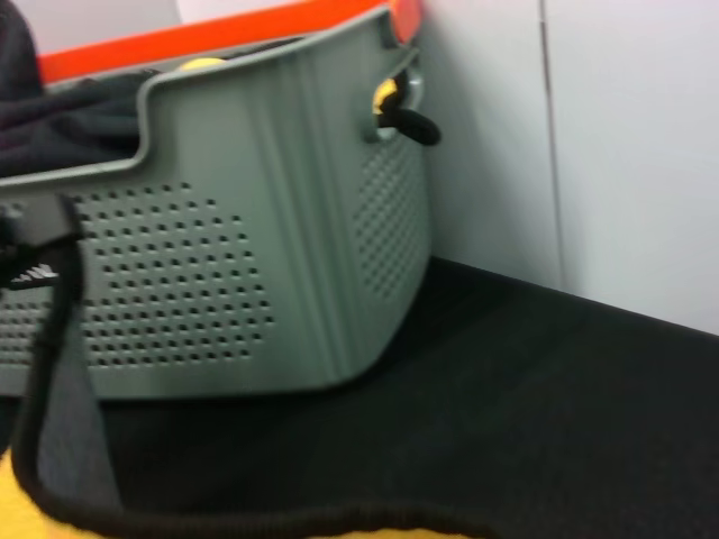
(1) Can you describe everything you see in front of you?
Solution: A grey-green plastic basket with dark fabric inside sits on a black surface, in front of a pale panel with a thin vertical seam. An orange-red strip runs along the back of the basket's top. A blurry black cord or strap curves across the foreground, with bits of yellow along the bottom edge.
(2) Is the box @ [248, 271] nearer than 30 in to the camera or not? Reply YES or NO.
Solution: YES
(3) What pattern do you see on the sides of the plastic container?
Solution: Its sides have rows of small round dots that look like perforations.
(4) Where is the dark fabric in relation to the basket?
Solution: The dark fabric is in the basket.
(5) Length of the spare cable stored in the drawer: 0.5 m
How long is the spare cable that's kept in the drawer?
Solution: The spare cable in the drawer is 0.5 m long.
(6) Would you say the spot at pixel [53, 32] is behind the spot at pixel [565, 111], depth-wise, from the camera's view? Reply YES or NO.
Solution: YES
